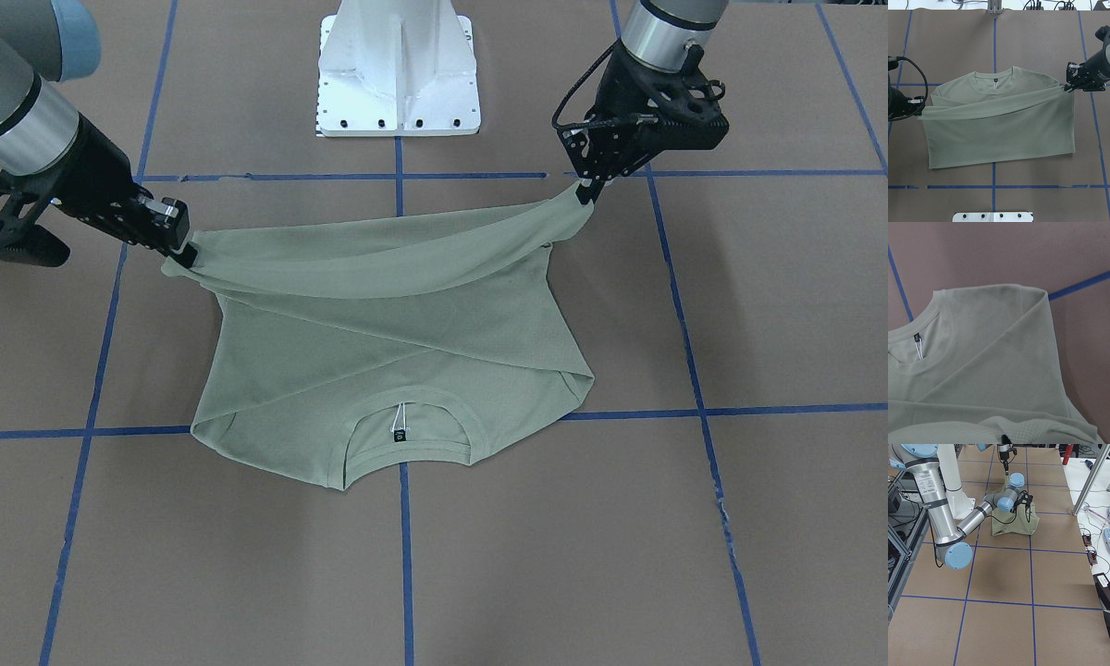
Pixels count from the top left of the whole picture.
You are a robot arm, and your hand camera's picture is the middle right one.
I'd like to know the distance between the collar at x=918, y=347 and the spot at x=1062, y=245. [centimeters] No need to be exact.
approx 31 cm
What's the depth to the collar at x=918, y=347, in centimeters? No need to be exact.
The depth is 42 cm.
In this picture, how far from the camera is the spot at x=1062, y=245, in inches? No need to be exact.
Roughly 13 in from the viewpoint.
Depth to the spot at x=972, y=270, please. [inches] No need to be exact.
Approximately 15 in.
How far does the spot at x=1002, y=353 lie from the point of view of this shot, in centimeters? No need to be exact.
36 cm, roughly.
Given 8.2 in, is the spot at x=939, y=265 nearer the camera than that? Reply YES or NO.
NO
